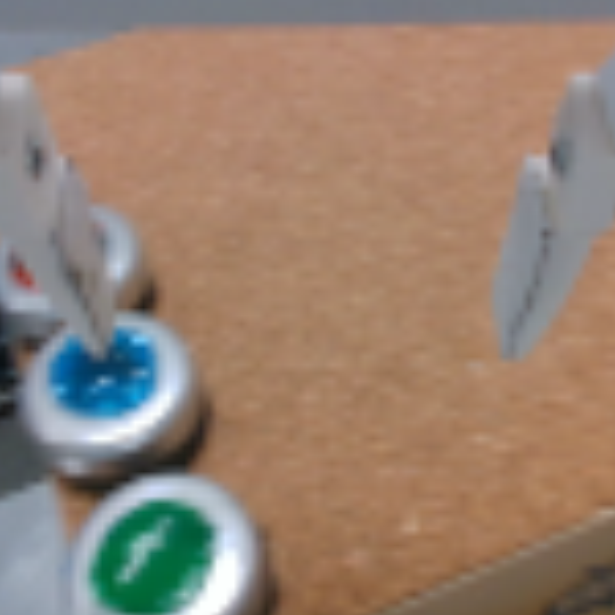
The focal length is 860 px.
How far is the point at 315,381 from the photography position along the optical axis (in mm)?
374

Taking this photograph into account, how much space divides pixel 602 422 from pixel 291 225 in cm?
17.7

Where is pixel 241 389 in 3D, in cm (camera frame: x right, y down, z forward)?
(-2.9, 3.6, 37.6)

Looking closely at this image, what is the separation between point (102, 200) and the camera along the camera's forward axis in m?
0.459

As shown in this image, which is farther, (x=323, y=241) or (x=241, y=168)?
(x=241, y=168)

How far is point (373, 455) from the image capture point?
349 millimetres

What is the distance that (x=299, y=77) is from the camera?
50.5 centimetres

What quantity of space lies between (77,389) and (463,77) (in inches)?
11.20

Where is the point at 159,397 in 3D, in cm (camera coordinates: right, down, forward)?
(-5.6, 3.5, 33.2)

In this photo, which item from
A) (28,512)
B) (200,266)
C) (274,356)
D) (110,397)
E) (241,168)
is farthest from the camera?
(28,512)

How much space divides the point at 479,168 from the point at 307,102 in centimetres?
11.1

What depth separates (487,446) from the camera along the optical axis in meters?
0.345

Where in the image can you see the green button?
(159, 561)

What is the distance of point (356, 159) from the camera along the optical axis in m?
0.456

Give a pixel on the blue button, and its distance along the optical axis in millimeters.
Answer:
(102, 381), 333 millimeters

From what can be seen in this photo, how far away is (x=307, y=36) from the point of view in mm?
528

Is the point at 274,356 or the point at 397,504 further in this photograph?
the point at 274,356

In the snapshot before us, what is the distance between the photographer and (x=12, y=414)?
73.15 inches

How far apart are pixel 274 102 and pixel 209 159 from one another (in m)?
0.056
